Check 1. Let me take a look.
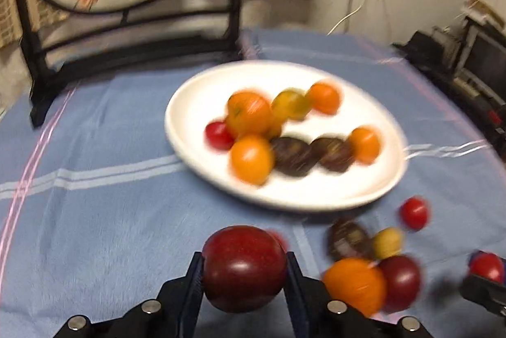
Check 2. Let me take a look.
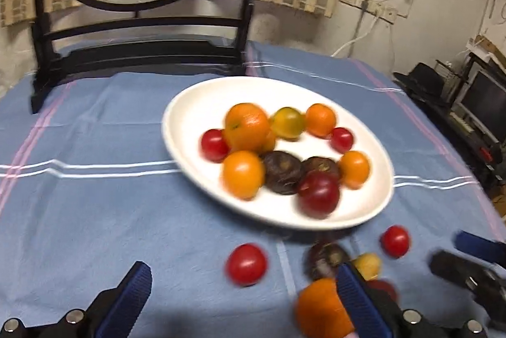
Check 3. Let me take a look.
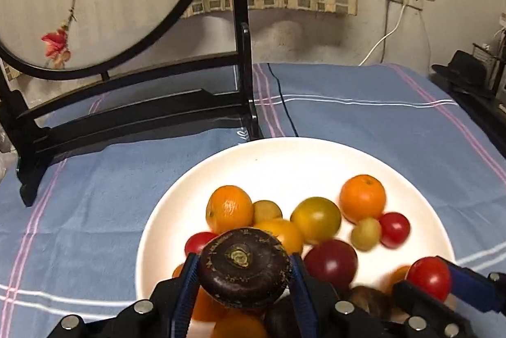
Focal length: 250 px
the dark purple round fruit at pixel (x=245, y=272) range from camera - 10 cm
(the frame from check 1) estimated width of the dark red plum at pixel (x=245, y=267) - 3 cm
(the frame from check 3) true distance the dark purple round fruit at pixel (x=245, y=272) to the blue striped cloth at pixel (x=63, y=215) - 26 cm
